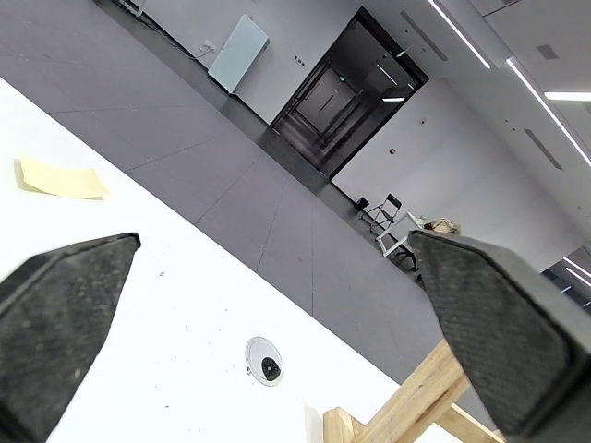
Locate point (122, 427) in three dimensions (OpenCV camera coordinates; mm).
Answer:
(-122, 146, 204)

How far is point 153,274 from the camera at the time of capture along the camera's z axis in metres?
0.320

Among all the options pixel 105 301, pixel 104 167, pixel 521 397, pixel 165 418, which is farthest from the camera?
pixel 104 167

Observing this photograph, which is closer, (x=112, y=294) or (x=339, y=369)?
(x=112, y=294)

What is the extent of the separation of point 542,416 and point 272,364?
331 millimetres

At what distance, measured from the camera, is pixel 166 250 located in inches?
14.09

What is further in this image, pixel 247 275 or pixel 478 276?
pixel 247 275

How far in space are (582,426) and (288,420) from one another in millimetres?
321

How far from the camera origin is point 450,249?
74 millimetres

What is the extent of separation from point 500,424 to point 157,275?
328 millimetres

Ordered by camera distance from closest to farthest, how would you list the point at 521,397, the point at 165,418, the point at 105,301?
the point at 521,397
the point at 105,301
the point at 165,418

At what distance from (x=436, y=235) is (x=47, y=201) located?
1.194 ft

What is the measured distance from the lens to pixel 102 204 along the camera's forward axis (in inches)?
13.41

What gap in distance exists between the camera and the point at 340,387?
402mm

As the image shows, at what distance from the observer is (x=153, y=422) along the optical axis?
221mm

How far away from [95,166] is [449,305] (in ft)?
1.447

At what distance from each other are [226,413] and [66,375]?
9.78 inches

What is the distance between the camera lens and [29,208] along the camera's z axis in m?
0.273

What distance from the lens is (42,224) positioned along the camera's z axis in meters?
0.271

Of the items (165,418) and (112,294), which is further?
(165,418)

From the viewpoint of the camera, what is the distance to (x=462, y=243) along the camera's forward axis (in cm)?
7.1

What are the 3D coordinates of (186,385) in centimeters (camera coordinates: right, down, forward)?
(-9.4, 14.4, 25.9)

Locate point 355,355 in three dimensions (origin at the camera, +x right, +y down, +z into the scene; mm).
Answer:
(117, 222, 490)
